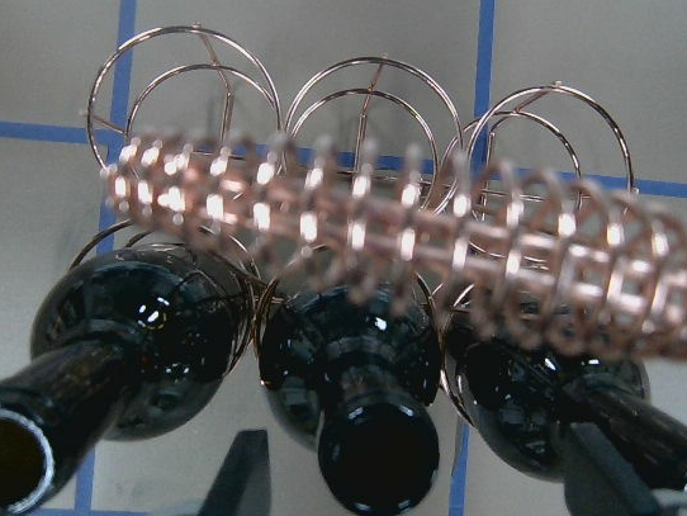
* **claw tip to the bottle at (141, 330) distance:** 93 millimeters
